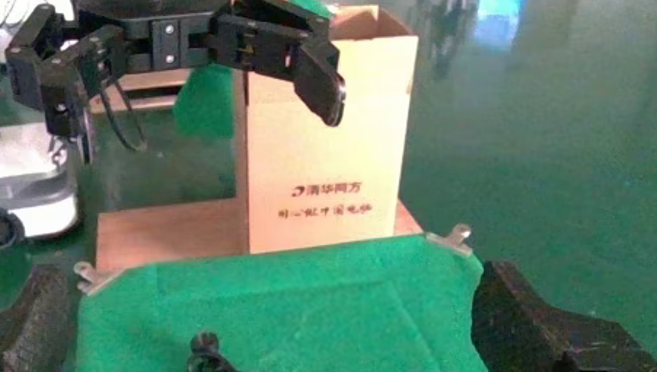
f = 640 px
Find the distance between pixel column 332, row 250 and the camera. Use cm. 92.8
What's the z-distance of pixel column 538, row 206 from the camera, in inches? 46.9
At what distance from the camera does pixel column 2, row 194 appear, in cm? 95.5
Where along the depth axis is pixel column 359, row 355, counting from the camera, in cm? 76.0
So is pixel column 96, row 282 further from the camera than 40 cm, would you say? Yes.
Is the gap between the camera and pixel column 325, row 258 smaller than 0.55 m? No.
